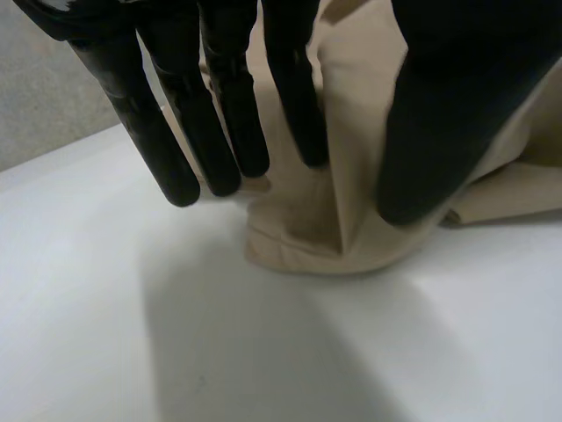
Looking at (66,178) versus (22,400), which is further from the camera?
(66,178)

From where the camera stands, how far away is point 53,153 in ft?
1.78

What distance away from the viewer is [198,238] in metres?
0.21

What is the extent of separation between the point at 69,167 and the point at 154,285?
0.33 meters

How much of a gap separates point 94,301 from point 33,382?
0.04 meters

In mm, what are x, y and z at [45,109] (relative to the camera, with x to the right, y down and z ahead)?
(-374, -165, 540)

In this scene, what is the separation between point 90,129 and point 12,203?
0.824ft

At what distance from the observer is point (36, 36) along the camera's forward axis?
0.50 meters

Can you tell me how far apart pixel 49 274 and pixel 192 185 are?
0.15m

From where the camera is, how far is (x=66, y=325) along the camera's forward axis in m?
0.17

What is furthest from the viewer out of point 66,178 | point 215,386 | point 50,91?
point 50,91

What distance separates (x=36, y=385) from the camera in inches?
5.80

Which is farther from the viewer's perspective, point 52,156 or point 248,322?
point 52,156

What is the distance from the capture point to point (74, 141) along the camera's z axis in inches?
22.57

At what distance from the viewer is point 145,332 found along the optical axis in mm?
156

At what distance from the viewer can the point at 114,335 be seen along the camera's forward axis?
0.522ft

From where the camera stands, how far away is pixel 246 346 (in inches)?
5.44

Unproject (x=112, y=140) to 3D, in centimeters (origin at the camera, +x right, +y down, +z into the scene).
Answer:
(-24.4, -10.6, 49.4)

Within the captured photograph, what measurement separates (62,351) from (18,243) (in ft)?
0.52

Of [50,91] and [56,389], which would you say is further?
[50,91]

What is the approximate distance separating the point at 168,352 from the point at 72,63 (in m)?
0.56

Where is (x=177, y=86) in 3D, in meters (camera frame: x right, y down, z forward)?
(-0.036, -0.044, 0.120)

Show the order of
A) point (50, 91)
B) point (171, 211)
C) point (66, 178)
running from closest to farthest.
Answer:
point (171, 211) → point (66, 178) → point (50, 91)
